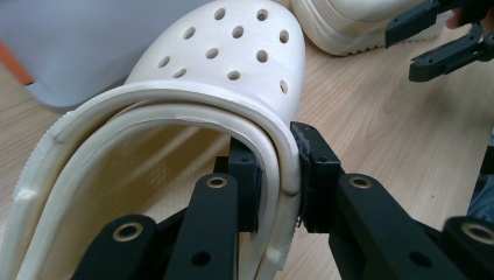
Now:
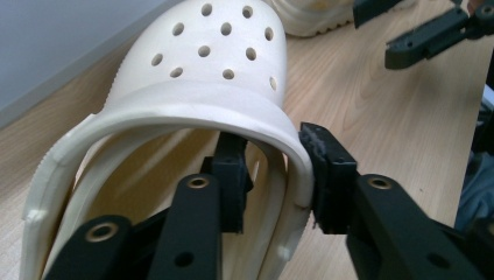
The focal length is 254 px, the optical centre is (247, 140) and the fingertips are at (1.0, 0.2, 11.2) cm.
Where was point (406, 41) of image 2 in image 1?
[427, 58]
